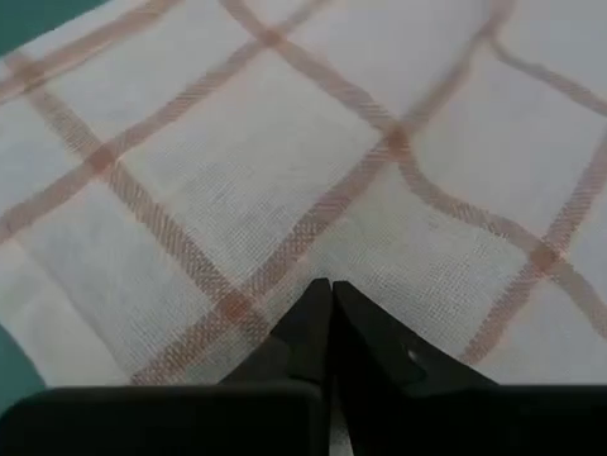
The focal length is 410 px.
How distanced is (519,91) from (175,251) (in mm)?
125

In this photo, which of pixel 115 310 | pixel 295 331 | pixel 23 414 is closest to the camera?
pixel 23 414

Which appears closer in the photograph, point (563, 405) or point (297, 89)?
point (563, 405)

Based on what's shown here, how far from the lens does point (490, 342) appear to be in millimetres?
114

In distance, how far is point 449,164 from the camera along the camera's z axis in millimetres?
131

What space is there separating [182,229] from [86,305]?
1.28 inches

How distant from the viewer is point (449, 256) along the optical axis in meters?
0.121

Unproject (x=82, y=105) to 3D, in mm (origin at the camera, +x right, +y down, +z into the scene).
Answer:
(-69, -38, 125)

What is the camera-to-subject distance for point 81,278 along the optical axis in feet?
0.359

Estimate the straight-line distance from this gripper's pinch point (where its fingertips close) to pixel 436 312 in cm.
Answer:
3.2

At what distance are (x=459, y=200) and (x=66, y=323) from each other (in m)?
0.118

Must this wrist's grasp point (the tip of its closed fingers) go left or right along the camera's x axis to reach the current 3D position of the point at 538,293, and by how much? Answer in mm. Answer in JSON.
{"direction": "right", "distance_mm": 61}

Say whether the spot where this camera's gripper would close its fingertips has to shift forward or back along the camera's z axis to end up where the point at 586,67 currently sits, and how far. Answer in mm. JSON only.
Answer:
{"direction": "forward", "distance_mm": 36}

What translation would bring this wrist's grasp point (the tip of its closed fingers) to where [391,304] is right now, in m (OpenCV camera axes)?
(0.018, 0.001, 0.006)

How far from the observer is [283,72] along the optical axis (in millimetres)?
135

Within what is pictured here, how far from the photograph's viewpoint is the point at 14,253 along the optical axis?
0.110m

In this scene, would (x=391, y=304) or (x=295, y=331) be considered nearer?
(x=295, y=331)

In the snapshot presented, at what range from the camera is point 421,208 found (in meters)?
0.125

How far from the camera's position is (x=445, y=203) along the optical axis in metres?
0.126

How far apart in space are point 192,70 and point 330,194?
0.201 ft

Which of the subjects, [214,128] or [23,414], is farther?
[214,128]

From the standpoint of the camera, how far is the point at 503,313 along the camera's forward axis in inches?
4.60

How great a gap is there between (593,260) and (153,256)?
129 millimetres

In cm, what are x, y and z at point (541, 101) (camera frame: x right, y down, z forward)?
(8.1, -4.3, 14.1)

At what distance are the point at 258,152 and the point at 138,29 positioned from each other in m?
0.061

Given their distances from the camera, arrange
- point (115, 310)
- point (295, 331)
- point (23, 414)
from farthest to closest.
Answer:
point (115, 310) → point (295, 331) → point (23, 414)

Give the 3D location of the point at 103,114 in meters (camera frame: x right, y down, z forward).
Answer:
(-0.062, -0.035, 0.125)
